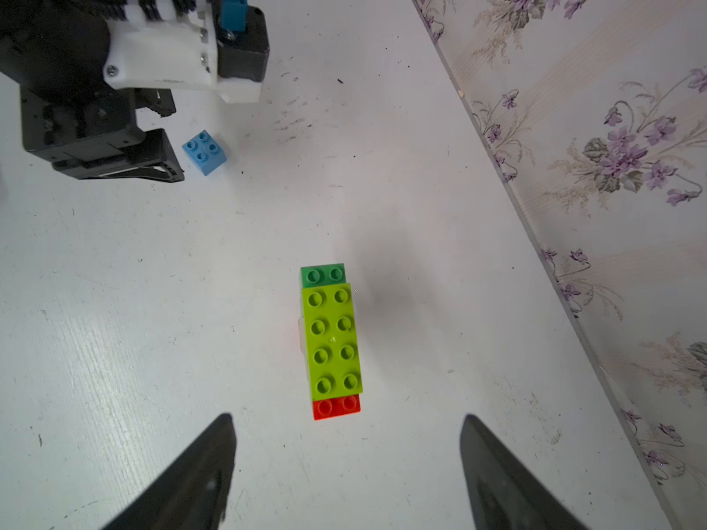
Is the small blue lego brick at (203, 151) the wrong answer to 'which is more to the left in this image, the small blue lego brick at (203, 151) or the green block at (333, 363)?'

No

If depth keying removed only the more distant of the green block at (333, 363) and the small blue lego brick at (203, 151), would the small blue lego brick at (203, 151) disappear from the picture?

Yes

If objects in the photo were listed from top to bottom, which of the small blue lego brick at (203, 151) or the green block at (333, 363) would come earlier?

The small blue lego brick

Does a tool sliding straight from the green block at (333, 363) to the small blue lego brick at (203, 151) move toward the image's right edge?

No

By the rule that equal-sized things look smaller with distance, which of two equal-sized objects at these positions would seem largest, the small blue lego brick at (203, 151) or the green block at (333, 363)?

The green block

